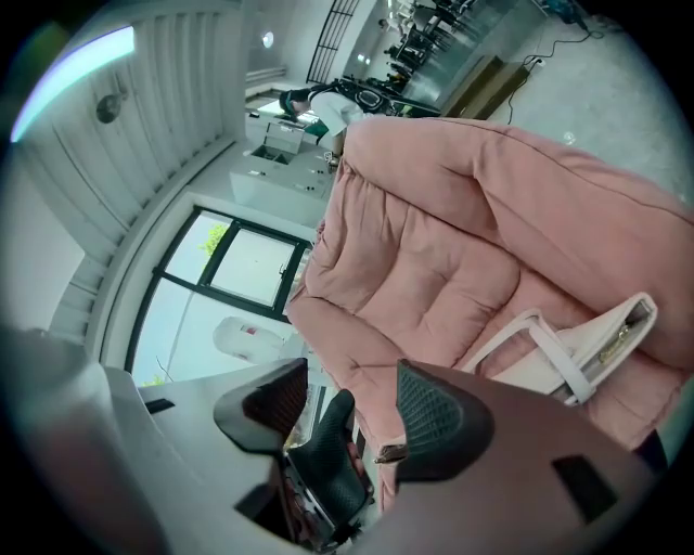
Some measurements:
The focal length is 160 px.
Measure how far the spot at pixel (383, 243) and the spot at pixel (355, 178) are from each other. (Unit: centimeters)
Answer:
Somewhere around 18.5cm.
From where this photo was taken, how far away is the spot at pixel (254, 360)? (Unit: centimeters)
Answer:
Around 95.0cm.
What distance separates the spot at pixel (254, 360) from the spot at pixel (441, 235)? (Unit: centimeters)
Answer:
I get 123.1cm.
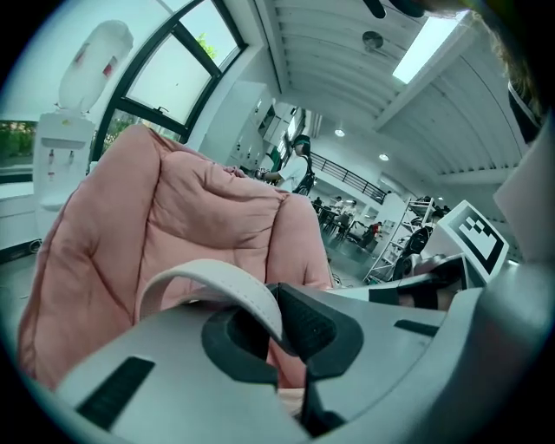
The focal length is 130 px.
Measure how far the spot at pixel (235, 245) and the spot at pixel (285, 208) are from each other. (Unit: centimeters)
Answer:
Somewhere around 21.1cm.
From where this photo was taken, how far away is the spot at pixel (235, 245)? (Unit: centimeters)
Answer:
Around 36.3cm.
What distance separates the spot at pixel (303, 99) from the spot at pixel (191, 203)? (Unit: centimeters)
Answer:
I get 300.6cm.
